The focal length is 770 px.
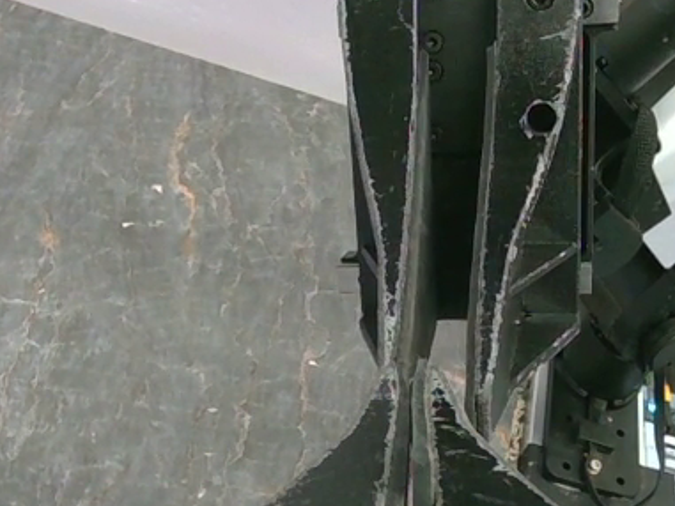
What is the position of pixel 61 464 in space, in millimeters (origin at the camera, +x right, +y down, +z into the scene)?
(-165, 128, 477)

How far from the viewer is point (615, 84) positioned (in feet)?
0.942

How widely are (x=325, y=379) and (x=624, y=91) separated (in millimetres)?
320

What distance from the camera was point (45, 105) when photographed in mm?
696

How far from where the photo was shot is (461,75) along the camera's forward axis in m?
0.209

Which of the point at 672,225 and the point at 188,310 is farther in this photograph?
the point at 188,310

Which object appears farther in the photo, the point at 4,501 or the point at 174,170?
the point at 174,170

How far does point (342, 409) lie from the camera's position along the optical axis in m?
0.530

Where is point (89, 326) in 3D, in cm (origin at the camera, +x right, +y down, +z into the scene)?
(-16.9, 5.1, 54.8)

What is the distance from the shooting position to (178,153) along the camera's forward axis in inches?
26.83

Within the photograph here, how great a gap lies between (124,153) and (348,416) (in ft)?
0.998

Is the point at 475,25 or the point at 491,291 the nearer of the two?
the point at 491,291

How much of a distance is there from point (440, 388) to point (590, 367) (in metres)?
0.442

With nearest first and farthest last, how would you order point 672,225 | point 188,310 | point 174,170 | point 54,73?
1. point 672,225
2. point 188,310
3. point 174,170
4. point 54,73

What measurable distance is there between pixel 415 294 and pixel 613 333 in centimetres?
35.4

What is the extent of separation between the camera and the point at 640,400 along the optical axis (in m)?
0.560

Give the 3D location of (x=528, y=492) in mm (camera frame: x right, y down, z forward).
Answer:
(22, 27, 84)

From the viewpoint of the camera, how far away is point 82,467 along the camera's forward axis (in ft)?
1.567

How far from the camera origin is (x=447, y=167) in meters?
0.215

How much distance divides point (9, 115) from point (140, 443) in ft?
1.096

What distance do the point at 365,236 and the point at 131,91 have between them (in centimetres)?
55.7

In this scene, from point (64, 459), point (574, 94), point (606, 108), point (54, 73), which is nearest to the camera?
point (574, 94)

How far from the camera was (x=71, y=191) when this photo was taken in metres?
0.631
